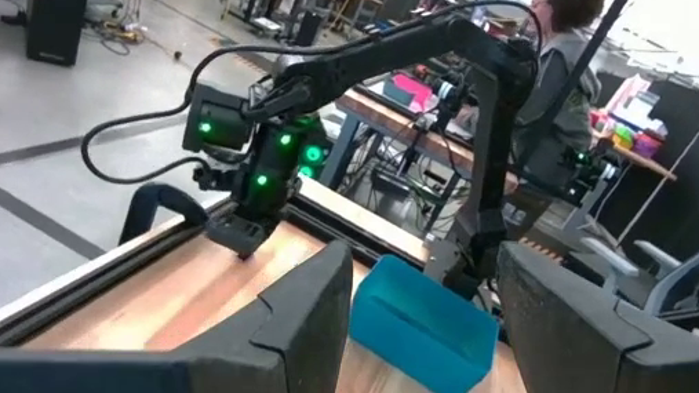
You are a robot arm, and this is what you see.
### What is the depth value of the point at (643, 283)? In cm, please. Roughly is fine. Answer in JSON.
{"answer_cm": 180}

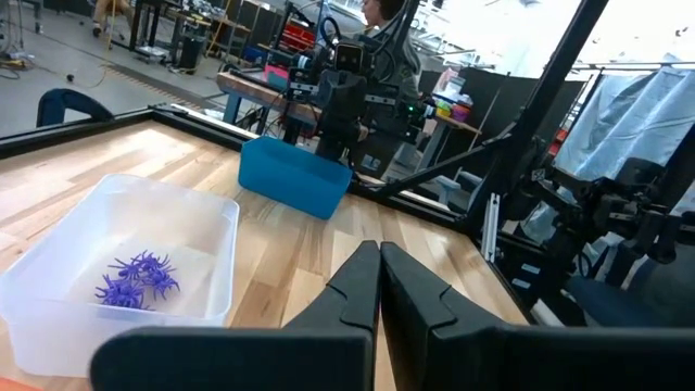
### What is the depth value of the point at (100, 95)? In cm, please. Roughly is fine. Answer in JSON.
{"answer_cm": 321}

